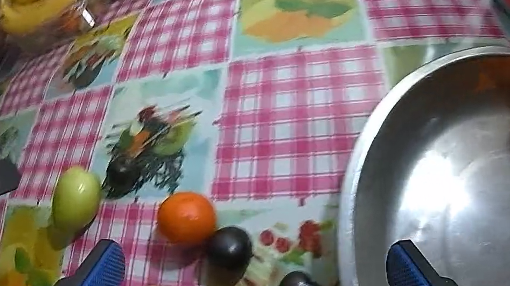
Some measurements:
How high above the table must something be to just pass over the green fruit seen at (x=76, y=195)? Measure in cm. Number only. 3.4
